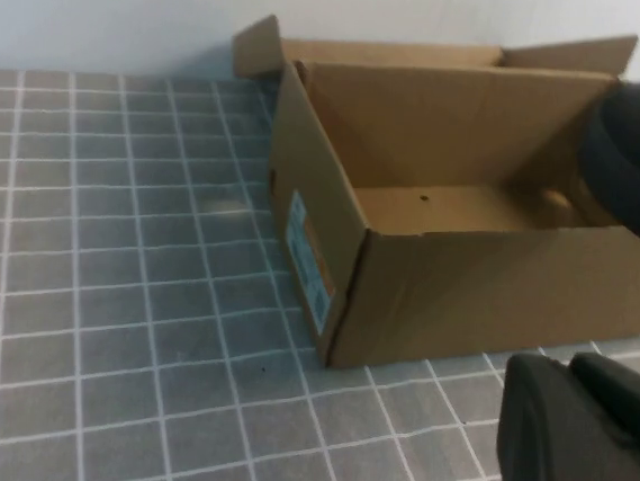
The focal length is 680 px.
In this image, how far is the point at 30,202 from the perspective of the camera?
54.2 cm

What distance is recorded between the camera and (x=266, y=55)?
0.596m

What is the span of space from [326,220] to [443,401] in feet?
0.490

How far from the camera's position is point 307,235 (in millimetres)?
482

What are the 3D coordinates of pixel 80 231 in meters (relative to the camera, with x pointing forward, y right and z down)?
(0.528, -0.186, -0.007)

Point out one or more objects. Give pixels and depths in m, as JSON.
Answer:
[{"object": "blue-and-white label", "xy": [308, 257], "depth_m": 0.481}, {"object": "shoe", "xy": [631, 162], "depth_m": 0.351}, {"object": "box", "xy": [474, 284], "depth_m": 0.445}]

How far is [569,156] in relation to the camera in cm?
68.1

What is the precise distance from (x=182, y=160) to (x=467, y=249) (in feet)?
1.009

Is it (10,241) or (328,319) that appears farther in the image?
(10,241)

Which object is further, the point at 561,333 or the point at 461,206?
the point at 461,206

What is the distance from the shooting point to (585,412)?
0.296ft

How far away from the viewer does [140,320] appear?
0.472 metres

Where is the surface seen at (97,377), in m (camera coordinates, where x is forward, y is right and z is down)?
(0.431, -0.142, 0.088)

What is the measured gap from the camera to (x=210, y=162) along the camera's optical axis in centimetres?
62.7

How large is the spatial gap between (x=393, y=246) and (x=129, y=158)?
0.311m

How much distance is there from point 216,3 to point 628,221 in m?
0.482

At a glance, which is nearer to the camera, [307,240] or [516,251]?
[516,251]

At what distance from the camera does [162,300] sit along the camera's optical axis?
490 mm
